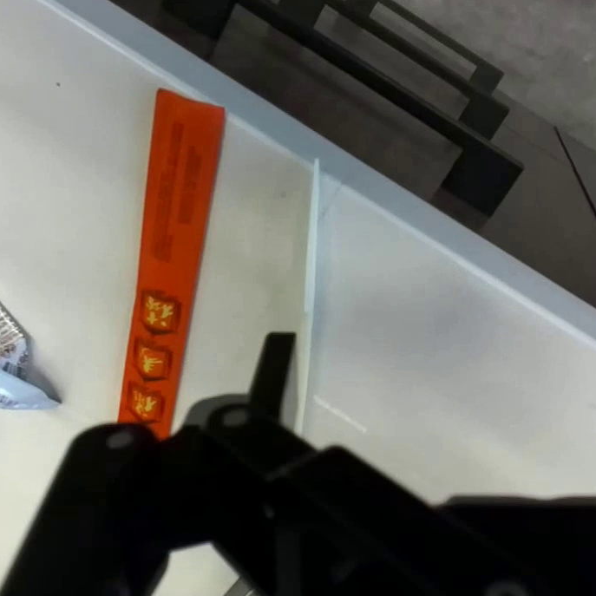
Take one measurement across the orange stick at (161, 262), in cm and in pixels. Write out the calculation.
Physical size ~ 2.8 cm
Edge pixels: (140, 260), (199, 267)
Size in the image = sqrt((199 - 140)**2 + (267 - 260)**2) = 59 px
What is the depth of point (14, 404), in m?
0.310
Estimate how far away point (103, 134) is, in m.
0.270
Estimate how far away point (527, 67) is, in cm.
103.7
